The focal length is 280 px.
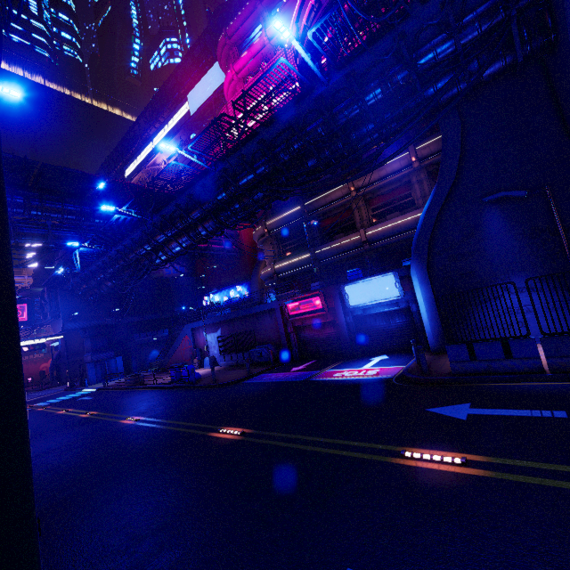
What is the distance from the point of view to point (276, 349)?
868 inches

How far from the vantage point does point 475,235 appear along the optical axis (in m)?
13.1

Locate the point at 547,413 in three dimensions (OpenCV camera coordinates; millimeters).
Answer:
(5978, 2933, 6496)

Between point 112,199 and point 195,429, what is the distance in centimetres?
2832

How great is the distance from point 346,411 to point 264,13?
128ft

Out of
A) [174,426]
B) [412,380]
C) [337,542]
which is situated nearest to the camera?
[337,542]

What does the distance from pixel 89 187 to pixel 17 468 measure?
3215cm

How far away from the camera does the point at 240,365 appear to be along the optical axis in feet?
80.3

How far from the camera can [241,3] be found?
38438 millimetres

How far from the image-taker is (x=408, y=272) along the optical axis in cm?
1639

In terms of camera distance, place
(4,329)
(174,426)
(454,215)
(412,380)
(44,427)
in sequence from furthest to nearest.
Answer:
(44,427), (454,215), (174,426), (412,380), (4,329)

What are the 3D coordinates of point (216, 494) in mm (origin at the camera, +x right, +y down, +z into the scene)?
(-1434, 4416, 6000)

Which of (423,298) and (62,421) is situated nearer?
(423,298)

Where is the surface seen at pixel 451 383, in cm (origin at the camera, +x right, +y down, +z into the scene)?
(569, 337, 976)

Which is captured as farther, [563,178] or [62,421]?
[62,421]

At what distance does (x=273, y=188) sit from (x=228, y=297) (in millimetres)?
31762

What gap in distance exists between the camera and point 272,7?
29.8m

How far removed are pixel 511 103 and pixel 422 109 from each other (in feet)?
12.7

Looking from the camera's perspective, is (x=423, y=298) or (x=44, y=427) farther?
(x=44, y=427)

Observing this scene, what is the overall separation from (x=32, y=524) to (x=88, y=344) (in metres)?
43.6

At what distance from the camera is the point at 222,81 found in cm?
4316

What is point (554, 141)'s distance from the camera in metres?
11.3

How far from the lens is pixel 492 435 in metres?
6.06
